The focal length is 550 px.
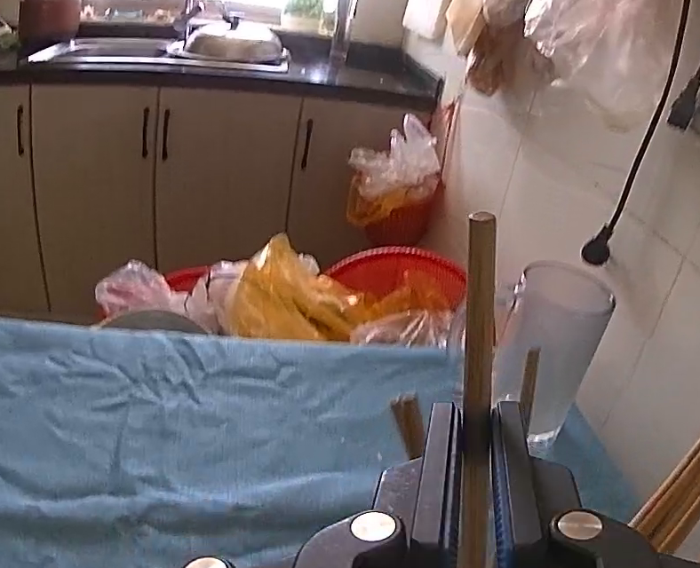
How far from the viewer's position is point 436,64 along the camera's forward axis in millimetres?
1372

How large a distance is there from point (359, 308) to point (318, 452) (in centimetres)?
46.8

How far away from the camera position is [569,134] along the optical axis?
2.405ft

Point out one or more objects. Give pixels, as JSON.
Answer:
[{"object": "single wooden chopstick", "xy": [477, 359]}]

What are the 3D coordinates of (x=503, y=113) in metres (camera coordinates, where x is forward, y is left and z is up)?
(0.959, -0.278, 0.322)

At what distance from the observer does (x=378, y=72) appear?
4.956 feet

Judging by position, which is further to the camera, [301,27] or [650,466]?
[301,27]

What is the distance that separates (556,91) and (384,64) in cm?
98.1

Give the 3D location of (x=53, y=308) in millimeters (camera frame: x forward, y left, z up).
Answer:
(1498, 918, -74)

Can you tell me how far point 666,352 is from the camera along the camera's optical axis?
0.522m

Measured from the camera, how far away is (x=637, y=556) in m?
0.065

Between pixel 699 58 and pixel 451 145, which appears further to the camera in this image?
pixel 451 145

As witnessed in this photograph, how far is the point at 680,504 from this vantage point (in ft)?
0.643

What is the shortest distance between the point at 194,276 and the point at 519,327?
2.076 ft

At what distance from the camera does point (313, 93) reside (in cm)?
130.2

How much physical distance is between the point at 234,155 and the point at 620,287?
1.028m

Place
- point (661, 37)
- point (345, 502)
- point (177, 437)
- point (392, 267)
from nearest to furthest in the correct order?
point (345, 502) < point (177, 437) < point (661, 37) < point (392, 267)

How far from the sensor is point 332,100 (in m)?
1.315
